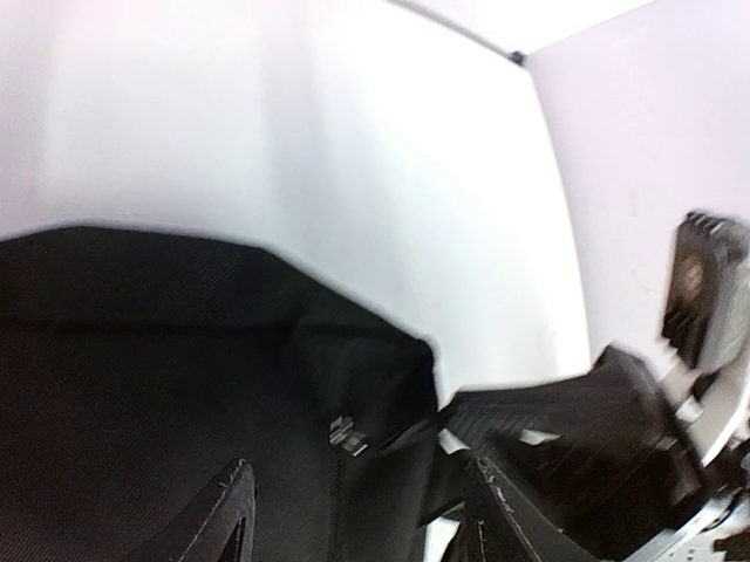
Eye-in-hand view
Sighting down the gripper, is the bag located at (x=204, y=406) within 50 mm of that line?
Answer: No
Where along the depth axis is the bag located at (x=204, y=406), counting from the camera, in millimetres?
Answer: Estimated at 136 mm.
